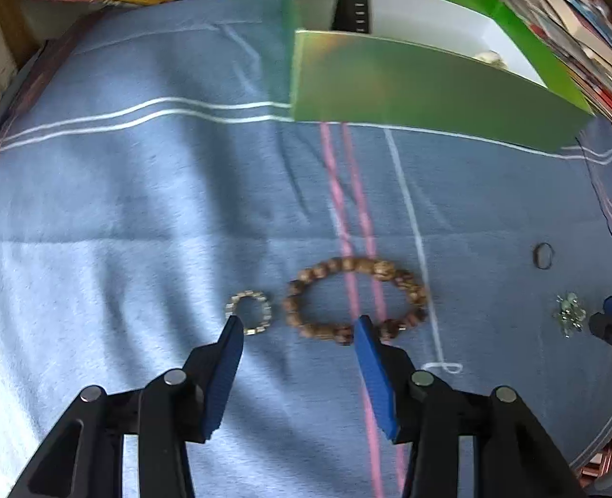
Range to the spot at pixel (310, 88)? 15.3 cm
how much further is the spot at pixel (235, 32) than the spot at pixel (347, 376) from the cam 7.2 cm
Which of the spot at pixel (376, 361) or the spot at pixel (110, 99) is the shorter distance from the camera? The spot at pixel (376, 361)
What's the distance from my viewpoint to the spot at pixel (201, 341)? 13.7 cm
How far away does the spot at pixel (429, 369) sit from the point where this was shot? 14.3 cm
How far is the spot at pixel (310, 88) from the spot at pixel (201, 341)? 15.2 cm
